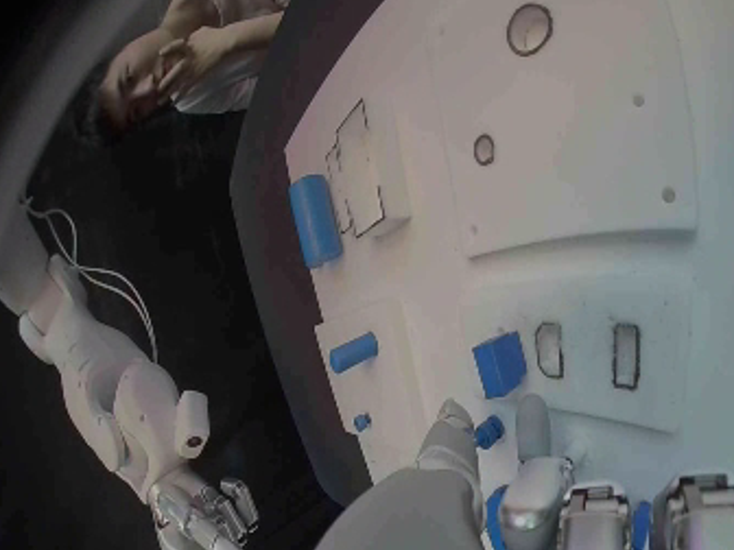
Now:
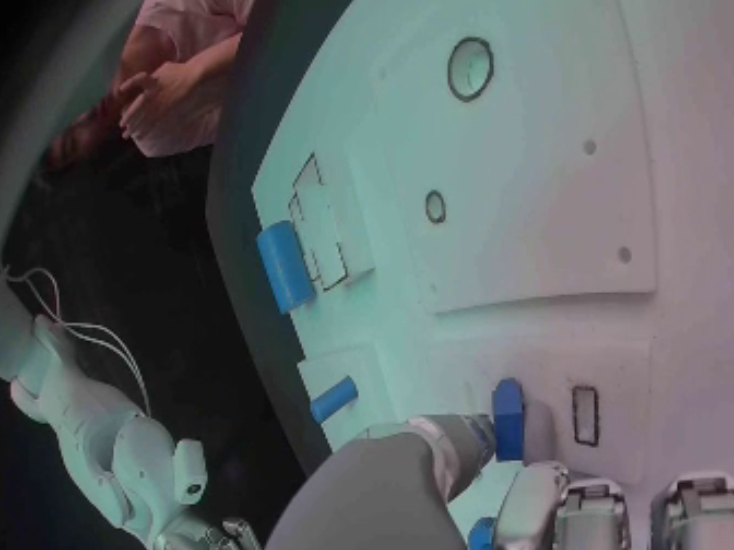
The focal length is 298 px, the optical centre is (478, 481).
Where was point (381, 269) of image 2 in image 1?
[417, 218]
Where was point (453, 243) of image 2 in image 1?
[499, 183]
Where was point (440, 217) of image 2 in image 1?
[487, 159]
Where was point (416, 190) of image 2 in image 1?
[465, 135]
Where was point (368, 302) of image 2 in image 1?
[399, 253]
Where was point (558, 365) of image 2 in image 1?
[600, 303]
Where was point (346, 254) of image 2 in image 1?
[385, 197]
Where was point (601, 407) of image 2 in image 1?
[643, 346]
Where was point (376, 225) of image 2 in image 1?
[417, 175]
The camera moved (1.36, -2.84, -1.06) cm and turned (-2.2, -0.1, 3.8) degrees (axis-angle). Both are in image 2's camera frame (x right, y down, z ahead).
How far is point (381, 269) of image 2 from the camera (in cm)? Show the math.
Match in image 1: (417, 218)
Lens distortion: too large to triangulate
Depth: about 15.9 cm
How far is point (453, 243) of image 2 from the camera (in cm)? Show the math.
Match in image 1: (499, 183)
Lens distortion: too large to triangulate
Depth: about 11.6 cm
